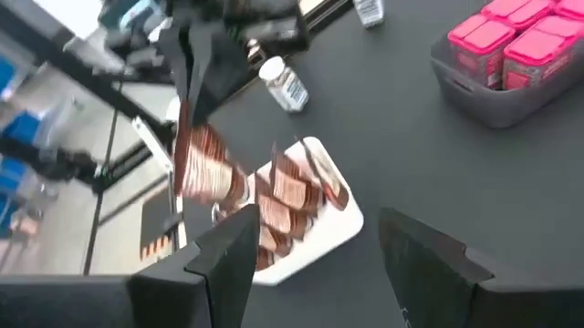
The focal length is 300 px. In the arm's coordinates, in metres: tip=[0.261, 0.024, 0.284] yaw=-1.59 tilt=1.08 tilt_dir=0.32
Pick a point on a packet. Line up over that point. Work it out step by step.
Packet: at (205, 169)
Spot straight below the gripper: (449, 317)
Offset right in the image: about -0.107 m
Offset up in the image: about 0.077 m
Image right, in the arm's axes = (cos(yaw), sin(yaw)) = (cos(-1.59), sin(-1.59)) = (-0.019, -1.000)
Image up, in the arm's axes = (-sin(yaw), cos(yaw)) = (1.000, -0.019)
Move = offset right * image right + offset up * image up = -0.107 * (-0.019, -1.000) + 0.077 * (1.000, -0.019) = (0.079, 0.106) m
New position = tip + move = (0.261, 0.024) + (0.079, 0.106) = (0.340, 0.130) m
Length of the move = sqrt(0.079^2 + 0.106^2) = 0.132 m
Lined up before moving (within 0.02 m)? 0.132 >= 0.02, so no
